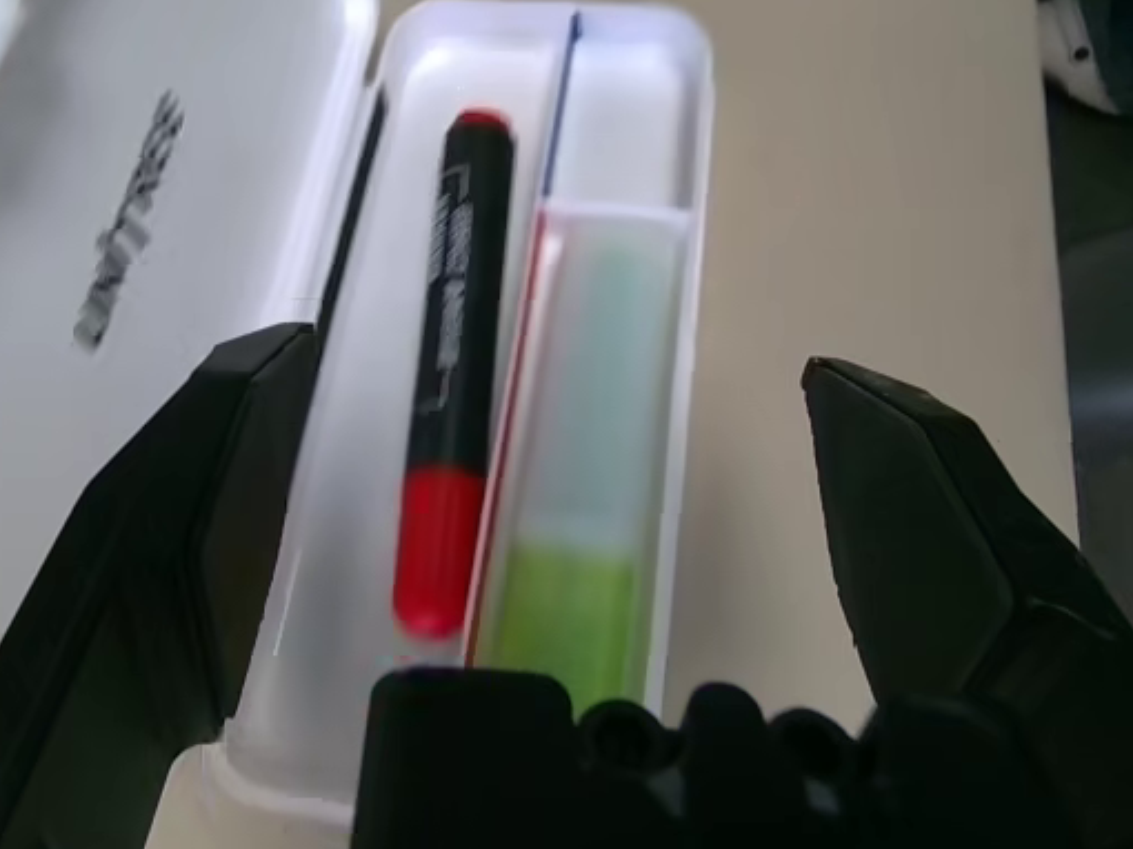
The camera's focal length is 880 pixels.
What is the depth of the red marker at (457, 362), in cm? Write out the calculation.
Physical size ≈ 12.5 cm
Endpoints: (427, 637), (486, 111)
Size in pixels = √((486 - 427)² + (637 - 111)²) = 529 px
Depth = focal length × physical size / size in pixels = 880 × 12.5 / 529 = 20.8 cm
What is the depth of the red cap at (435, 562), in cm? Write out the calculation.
Physical size ≈ 3.5 cm
Endpoints: (429, 637), (445, 467)
Size in pixels = √((445 - 429)² + (637 - 467)²) = 171 px
Depth = focal length × physical size / size in pixels = 880 × 3.5 / 171 = 18.0 cm
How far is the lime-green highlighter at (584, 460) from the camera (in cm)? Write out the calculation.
Physical size ≈ 3.2 cm
Endpoints: (516, 451), (664, 472)
Size in pixels = √((664 - 516)² + (472 - 451)²) = 149 px
Depth = focal length × physical size / size in pixels = 880 × 3.2 / 149 = 18.9 cm
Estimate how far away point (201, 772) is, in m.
0.174
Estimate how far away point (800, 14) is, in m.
0.234
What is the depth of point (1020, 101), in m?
0.213
